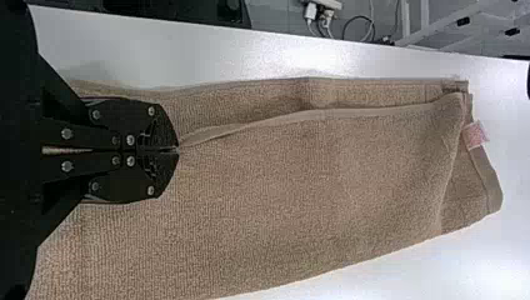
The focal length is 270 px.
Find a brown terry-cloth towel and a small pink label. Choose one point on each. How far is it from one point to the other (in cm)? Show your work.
Brown terry-cloth towel: at (330, 174), depth: about 26.3 cm
Small pink label: at (474, 133), depth: about 31.2 cm
Offset across the image: about 18.4 cm
Depth offset = 31.2 - 26.3 = 4.9 cm
Distance = sqrt(offset across the image^2 + depth offset^2) = sqrt(18.4^2 + 4.9^2) = 19.0 cm
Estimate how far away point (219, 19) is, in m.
0.699
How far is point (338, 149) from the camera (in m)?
0.265
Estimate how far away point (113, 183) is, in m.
0.141
